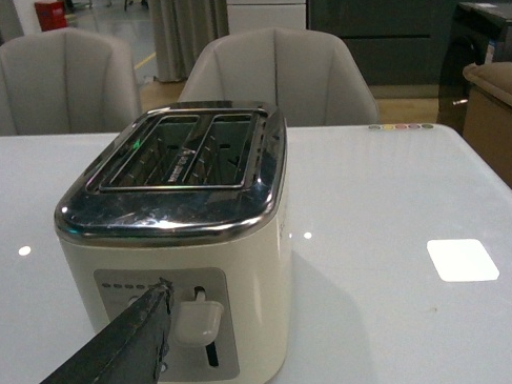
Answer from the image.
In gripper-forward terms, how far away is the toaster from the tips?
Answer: 12.3 centimeters.
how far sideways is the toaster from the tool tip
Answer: 7.4 centimeters to the left.
